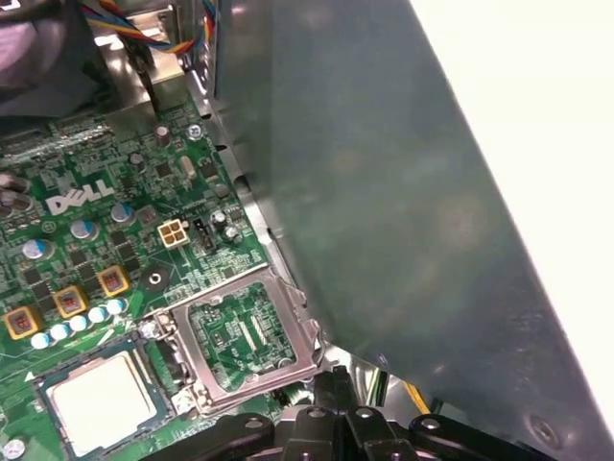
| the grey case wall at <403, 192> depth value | 3 inches. |
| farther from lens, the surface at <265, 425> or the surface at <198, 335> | The surface at <198, 335>. |
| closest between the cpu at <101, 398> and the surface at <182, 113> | The cpu at <101, 398>. |
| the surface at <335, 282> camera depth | 5 inches. |
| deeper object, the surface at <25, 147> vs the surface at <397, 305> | The surface at <25, 147>. |
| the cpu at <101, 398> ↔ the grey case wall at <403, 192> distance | 6 inches. |
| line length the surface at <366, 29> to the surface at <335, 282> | 3 inches. |
